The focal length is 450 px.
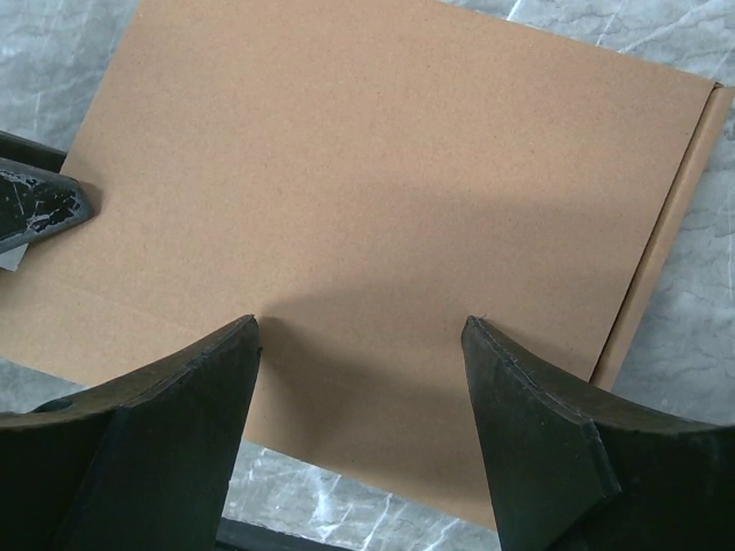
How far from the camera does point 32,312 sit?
0.500 ft

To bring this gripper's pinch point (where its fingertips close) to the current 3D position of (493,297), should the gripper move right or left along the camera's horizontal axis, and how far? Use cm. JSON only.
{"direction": "right", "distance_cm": 4.4}

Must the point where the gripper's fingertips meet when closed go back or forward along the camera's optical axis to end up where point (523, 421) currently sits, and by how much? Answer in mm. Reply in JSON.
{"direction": "back", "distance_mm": 59}

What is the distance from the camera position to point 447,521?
0.629ft

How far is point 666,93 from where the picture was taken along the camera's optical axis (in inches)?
5.40

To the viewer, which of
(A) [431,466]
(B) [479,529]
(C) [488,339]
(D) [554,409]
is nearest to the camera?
(D) [554,409]

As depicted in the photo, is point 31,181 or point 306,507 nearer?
point 31,181

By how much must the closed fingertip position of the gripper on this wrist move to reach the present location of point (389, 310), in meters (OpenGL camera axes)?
(0.010, 0.006, -0.002)

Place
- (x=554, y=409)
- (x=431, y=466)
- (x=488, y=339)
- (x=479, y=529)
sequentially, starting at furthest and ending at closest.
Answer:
(x=479, y=529) → (x=431, y=466) → (x=488, y=339) → (x=554, y=409)

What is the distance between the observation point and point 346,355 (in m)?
0.151

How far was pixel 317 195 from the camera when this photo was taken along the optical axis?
0.153 metres

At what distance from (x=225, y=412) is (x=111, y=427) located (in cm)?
5.1

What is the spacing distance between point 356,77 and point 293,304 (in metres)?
0.079

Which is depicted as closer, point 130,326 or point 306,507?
point 130,326

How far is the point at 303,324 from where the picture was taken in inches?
6.01

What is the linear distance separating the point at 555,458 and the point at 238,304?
0.112m

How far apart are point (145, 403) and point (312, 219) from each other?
0.086 m

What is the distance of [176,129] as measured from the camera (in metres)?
0.156

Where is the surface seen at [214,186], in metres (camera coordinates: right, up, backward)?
(-0.055, 0.030, -0.155)

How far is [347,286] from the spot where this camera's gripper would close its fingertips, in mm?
15

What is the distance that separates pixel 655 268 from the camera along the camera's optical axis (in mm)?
141

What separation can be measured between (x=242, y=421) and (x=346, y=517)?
0.098 meters

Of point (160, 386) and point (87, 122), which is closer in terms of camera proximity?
point (160, 386)

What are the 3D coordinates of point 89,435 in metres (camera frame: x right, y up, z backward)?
(-0.041, -0.023, -0.063)

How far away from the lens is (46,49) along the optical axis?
214 millimetres

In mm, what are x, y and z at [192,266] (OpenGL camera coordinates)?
(-63, 2, -154)

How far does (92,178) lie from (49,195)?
0.016 m
